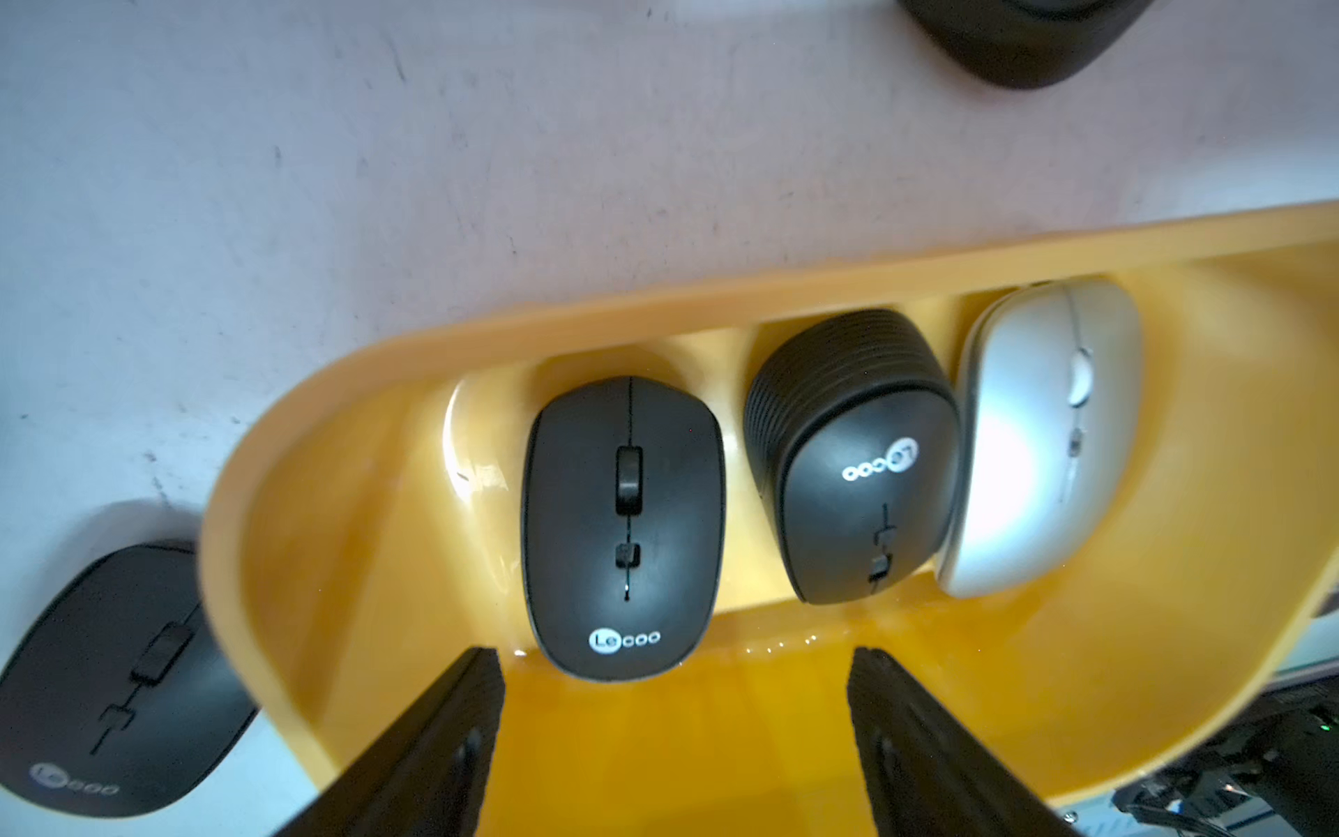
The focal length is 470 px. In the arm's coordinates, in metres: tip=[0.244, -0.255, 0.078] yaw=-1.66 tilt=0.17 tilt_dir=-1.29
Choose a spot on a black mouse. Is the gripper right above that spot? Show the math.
Black mouse: at (623, 529)
Going straight down, the gripper lands at: (650, 553)
Gap right in the image: about -0.007 m
Gap up in the image: about 0.007 m
Image right, in the arm's axes = (cos(yaw), sin(yaw)) = (cos(-1.66), sin(-1.66)) = (-0.089, -0.996)
Image up, in the arm's axes = (-sin(yaw), cos(yaw)) = (0.996, -0.089)
Move = gap right * image right + gap up * image up = -0.007 * (-0.089, -0.996) + 0.007 * (0.996, -0.089) = (0.008, 0.006) m
Target = tip + move = (0.244, -0.255) + (0.008, 0.006) = (0.252, -0.249) m
Length of the move = sqrt(0.008^2 + 0.006^2) = 0.010 m
Lined up (within 0.02 m)? 0.010 < 0.02, so yes
